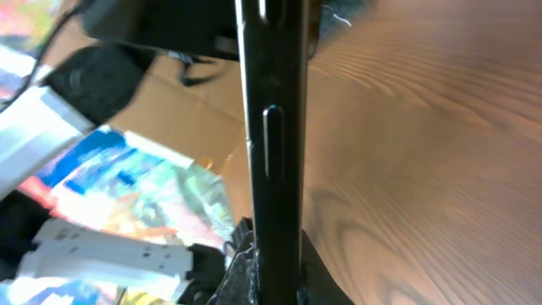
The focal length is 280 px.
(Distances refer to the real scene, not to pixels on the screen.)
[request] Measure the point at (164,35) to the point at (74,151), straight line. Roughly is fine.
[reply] The actual distance between the point at (164,35) and the point at (74,151) is close to 876 mm.
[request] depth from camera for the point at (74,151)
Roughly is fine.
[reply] The point at (74,151) is at a depth of 838 mm.
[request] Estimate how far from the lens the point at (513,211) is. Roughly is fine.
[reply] In camera coordinates, the point at (513,211) has a depth of 258 mm.
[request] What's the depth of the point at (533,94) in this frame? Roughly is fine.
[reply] The picture puts the point at (533,94) at a depth of 287 mm.
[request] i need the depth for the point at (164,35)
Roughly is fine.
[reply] The depth of the point at (164,35) is 150 mm.
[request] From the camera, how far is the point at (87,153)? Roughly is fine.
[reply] From where the picture was taken, the point at (87,153) is about 852 mm away.
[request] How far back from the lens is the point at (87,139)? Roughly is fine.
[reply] Seen from the camera, the point at (87,139) lies at a depth of 835 mm.
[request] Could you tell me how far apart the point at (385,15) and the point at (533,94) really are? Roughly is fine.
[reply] Between the point at (385,15) and the point at (533,94), the distance is 359 mm.
